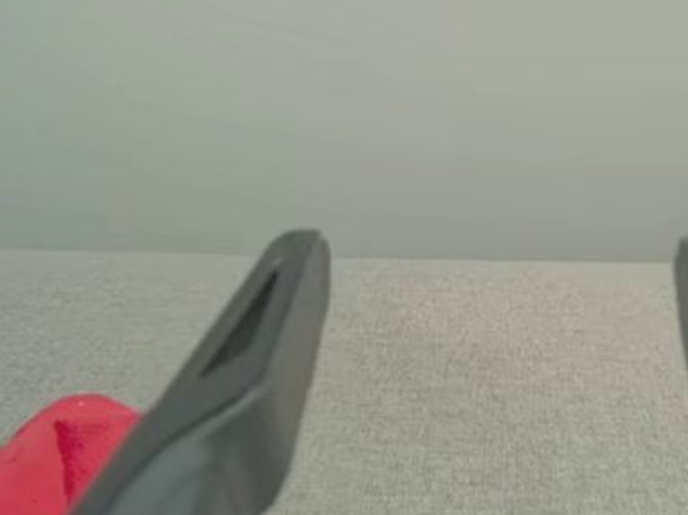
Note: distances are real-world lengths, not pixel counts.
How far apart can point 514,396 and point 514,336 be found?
46 mm

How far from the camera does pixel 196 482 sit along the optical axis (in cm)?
8.0

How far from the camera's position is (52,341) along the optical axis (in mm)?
400

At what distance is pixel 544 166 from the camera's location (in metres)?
0.623

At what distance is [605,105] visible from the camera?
1.934 feet

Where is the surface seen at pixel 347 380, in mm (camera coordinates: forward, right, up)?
(362, 2, -50)

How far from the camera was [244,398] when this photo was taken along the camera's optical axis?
87 mm

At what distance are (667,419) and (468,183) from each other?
33.7 cm

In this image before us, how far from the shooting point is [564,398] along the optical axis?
0.343 meters

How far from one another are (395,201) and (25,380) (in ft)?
1.135

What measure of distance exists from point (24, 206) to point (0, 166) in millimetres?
37

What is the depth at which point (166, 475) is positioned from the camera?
79mm

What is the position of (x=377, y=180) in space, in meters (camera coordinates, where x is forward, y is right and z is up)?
(0.658, 0.026, 0.058)

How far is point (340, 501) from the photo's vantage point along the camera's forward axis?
0.998 feet

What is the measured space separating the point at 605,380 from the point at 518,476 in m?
0.069

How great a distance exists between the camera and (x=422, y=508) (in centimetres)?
29.9

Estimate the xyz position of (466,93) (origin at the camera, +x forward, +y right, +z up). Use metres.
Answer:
(0.605, 0.086, 0.116)
